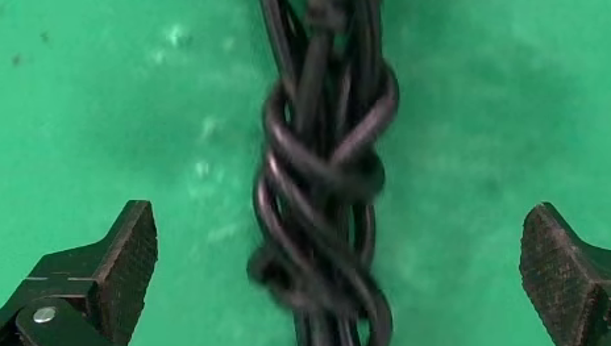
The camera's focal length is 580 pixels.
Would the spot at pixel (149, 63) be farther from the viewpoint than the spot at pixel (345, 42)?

yes

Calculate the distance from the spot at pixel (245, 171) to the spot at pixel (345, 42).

My estimate is 2.3 inches.

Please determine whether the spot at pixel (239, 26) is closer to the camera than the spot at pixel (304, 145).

no

